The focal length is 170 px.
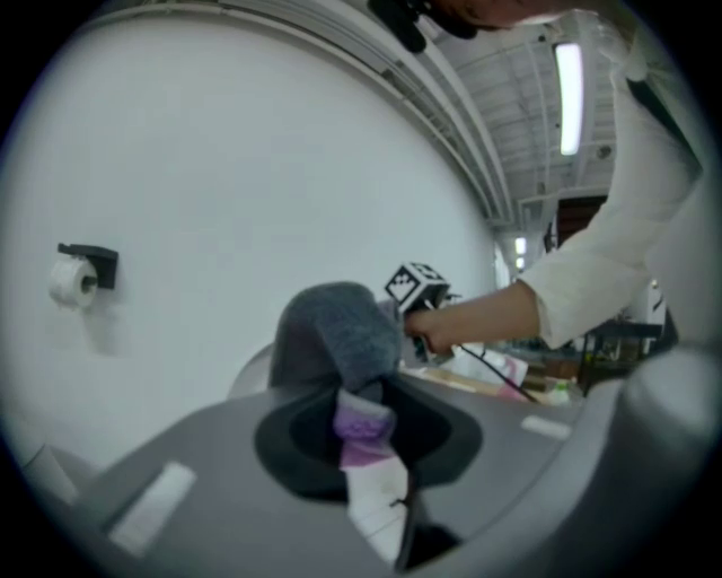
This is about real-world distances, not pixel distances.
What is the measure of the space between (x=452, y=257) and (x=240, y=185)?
4.873ft

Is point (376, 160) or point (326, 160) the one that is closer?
point (326, 160)

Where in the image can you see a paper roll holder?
(106, 266)

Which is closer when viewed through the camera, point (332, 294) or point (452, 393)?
point (452, 393)

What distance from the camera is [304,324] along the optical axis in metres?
0.10

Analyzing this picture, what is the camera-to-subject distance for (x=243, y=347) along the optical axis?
0.42m

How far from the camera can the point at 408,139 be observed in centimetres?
98.5

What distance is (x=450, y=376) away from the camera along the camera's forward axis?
0.75 metres

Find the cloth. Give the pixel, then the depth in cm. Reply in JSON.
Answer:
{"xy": [333, 334], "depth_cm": 9.5}

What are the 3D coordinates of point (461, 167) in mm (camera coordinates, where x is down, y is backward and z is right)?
(-1494, -1647, 1240)

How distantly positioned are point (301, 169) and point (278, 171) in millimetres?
90

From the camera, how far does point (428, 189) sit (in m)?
1.10

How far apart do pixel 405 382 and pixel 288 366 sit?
0.07 metres

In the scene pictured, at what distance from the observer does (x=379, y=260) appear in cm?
77.1

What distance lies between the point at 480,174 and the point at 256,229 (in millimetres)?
2426

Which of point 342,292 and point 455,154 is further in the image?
point 455,154

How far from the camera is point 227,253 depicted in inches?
15.60

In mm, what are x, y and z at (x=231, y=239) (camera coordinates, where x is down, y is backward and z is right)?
(-139, -402, -363)

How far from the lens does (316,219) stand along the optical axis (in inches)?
22.41
